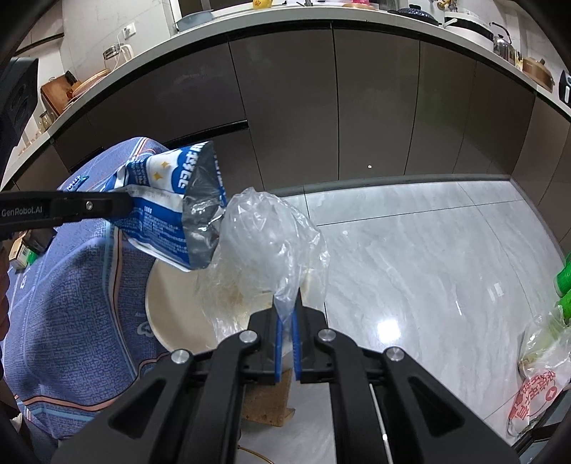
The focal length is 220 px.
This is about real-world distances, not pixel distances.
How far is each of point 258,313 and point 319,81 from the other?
0.773m

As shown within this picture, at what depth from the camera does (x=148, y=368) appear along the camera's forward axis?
0.203 m

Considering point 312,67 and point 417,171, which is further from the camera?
point 417,171

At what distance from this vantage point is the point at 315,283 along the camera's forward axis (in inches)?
4.18

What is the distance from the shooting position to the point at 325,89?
62.7cm

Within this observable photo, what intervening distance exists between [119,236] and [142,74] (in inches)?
29.38

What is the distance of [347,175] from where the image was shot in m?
0.929

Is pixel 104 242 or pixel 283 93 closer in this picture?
pixel 104 242

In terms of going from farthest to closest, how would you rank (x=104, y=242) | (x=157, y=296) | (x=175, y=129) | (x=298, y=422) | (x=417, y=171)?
1. (x=417, y=171)
2. (x=175, y=129)
3. (x=298, y=422)
4. (x=157, y=296)
5. (x=104, y=242)

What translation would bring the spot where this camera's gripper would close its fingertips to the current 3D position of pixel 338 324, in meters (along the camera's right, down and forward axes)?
(0.157, 0.230, 0.490)

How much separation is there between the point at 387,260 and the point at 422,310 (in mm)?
226

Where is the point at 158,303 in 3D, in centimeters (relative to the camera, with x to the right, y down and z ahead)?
(-15.4, 8.0, 22.4)

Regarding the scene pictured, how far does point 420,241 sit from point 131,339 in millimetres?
913

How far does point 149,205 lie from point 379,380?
157 millimetres

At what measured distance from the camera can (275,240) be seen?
104mm

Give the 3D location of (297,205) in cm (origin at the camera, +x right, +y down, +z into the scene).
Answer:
(4.9, -14.4, 97.4)

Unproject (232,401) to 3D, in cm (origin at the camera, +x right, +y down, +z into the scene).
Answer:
(-1.5, 4.6, 4.8)

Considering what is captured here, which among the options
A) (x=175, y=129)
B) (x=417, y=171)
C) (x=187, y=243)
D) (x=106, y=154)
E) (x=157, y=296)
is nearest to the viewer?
(x=187, y=243)

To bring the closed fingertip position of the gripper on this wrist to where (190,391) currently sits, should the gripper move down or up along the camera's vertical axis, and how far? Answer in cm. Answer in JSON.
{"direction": "down", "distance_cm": 1.8}

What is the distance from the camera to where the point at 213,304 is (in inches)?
5.26

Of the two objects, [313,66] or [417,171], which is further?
[417,171]

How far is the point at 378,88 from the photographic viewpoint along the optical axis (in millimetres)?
613

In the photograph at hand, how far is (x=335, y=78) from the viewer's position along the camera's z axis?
1.952 feet

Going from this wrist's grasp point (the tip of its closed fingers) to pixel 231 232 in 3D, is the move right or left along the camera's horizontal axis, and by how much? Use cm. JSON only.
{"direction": "left", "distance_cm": 3.0}

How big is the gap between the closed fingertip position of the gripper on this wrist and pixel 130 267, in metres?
0.181

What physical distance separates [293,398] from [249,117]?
92.1 cm

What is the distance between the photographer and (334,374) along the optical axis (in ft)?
0.198
